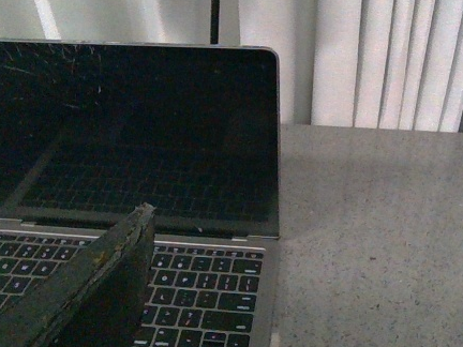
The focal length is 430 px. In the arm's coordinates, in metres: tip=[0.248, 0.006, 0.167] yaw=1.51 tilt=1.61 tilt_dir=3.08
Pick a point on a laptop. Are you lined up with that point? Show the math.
Laptop: at (159, 138)
Going straight down, the gripper lands: below the picture
Offset right in the picture ≈ -0.120 m
Offset up in the picture ≈ 0.234 m
Picture right, in the arm's axes = (cos(yaw), sin(yaw)) = (cos(1.51), sin(1.51)) = (0.061, 0.998)
Picture up, in the arm's axes = (-sin(yaw), cos(yaw)) = (-0.998, 0.061)
Move = offset right * picture right + offset up * picture up = -0.120 * (0.061, 0.998) + 0.234 * (-0.998, 0.061) = (-0.241, -0.105) m
Target = tip + move = (0.248, 0.006) + (-0.241, -0.105) = (0.007, -0.099) m
Distance to move = sqrt((-0.241)^2 + (-0.105)^2) = 0.263 m
Lined up (within 0.02 m)? 0.263 >= 0.02, so no
